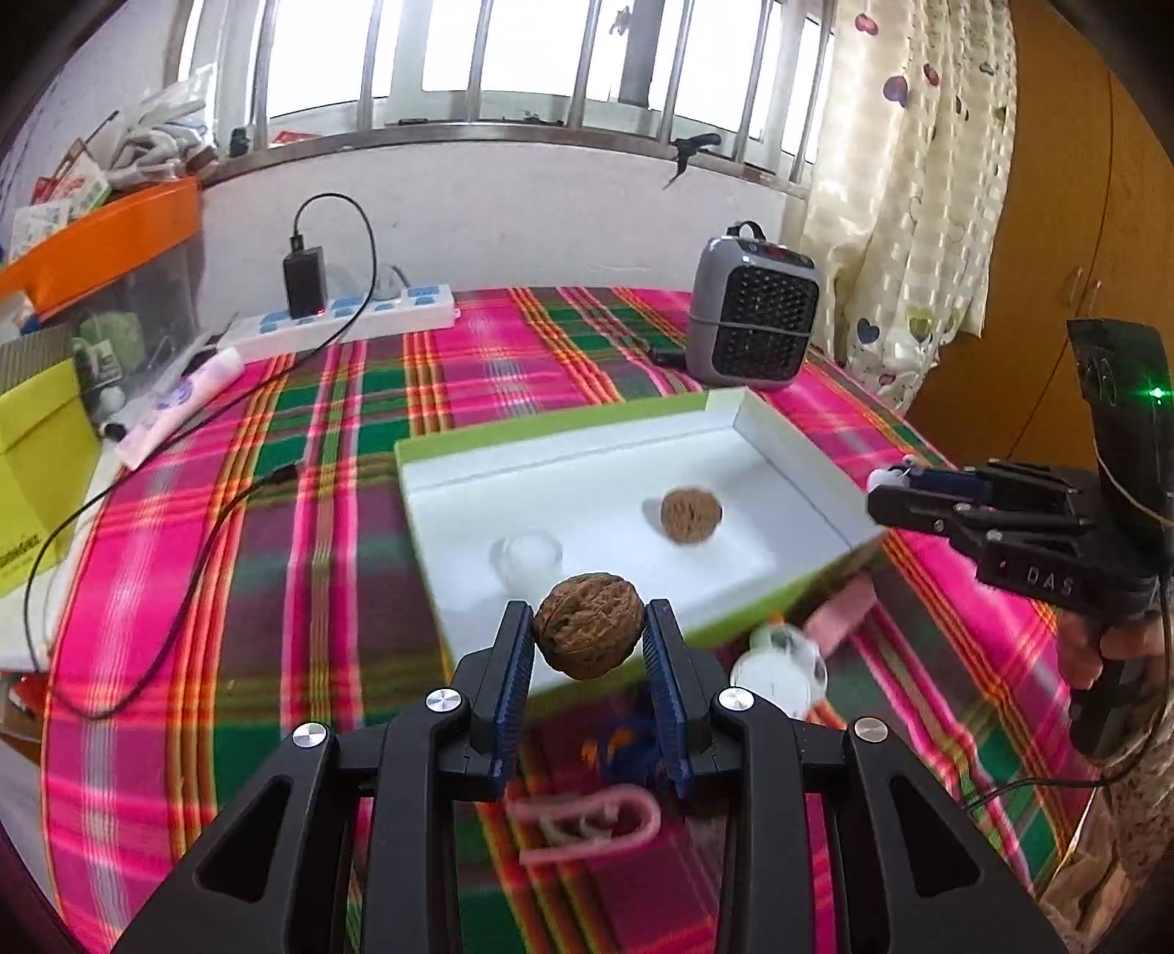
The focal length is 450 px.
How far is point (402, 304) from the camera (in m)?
0.390
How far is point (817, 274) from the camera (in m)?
0.312
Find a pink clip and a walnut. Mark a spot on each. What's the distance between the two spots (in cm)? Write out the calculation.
Pink clip: pixel (605, 803), depth ≈ 12.5 cm
Walnut: pixel (588, 621), depth ≈ 10.8 cm
Gap in the image plane ≈ 7.1 cm
Depth gap = 12.5 - 10.8 = 1.7 cm
Straight-line distance = √(gap in the image plane² + depth gap²) = √(7.1² + 1.7²) = 7.3 cm
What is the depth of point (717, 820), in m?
0.135
